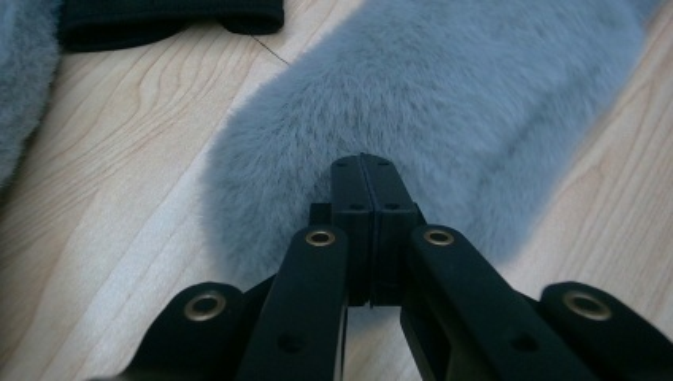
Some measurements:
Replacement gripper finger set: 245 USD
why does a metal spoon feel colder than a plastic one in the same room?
Metal conducts heat away from your hand faster than plastic does.
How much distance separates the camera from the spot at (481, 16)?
5.7 in
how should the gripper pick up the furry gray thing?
pinch a fold gently, then lift slowly
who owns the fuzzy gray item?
can't tell from the photo
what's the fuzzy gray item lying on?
a light wood-grain surface
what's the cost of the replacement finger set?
The replacement finger set costs 245 USD.
